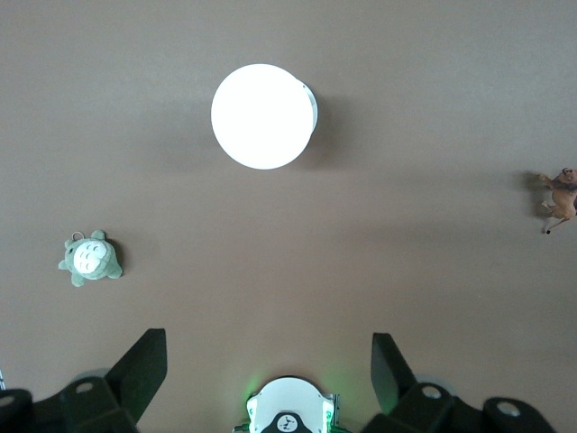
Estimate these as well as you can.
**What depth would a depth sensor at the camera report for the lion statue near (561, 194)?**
about 57.2 cm

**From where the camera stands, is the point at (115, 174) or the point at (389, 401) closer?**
the point at (389, 401)

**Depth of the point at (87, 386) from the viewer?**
about 10.4 cm

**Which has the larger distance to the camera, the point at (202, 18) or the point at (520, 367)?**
the point at (520, 367)

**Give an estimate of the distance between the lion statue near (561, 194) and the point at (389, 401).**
about 61.9 cm

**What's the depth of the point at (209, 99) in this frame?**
about 60.6 cm

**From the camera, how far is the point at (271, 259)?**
about 67.8 cm

